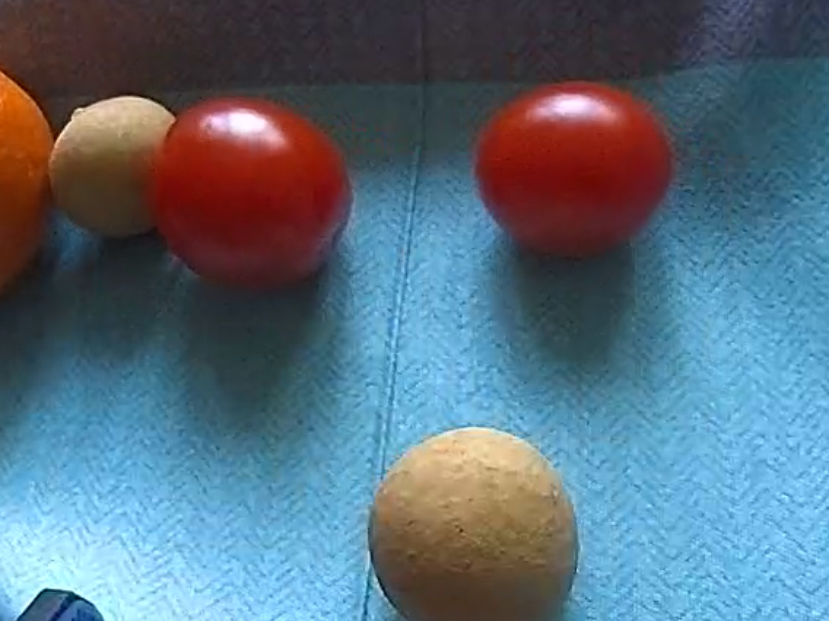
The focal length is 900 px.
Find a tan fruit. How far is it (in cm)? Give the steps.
Location: (472, 525)
Edges: (369, 538), (575, 538)
Apparent size = 575 - 369 = 206 px
Real size ≈ 2.5 cm
Depth = focal length · real size / apparent size = 900 · 2.5 / 206 = 10.9 cm
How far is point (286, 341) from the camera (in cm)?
14.1
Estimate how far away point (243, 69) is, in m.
0.154
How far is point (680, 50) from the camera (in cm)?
14.1
